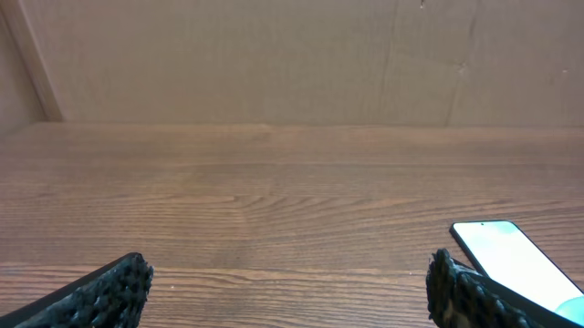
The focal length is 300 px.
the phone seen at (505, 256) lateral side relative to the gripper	Right
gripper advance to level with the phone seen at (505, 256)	16.1 cm
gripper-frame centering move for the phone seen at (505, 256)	Right by 22.1 cm and down by 14.7 cm
